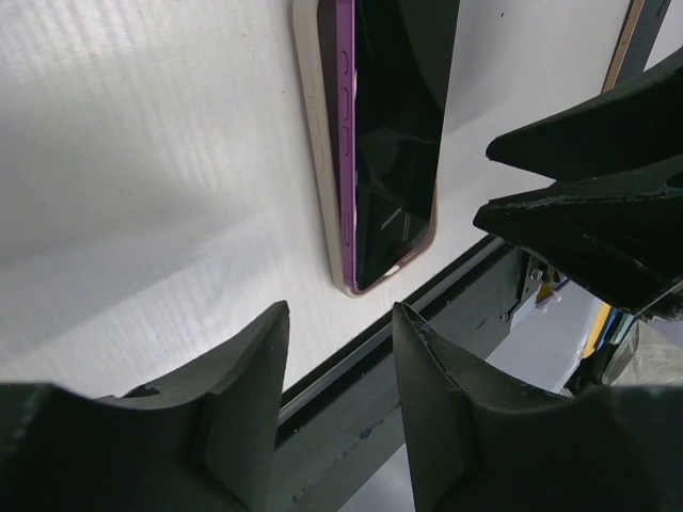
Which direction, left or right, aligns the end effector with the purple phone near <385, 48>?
right
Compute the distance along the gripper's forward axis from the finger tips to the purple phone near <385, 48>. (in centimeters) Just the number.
7.9
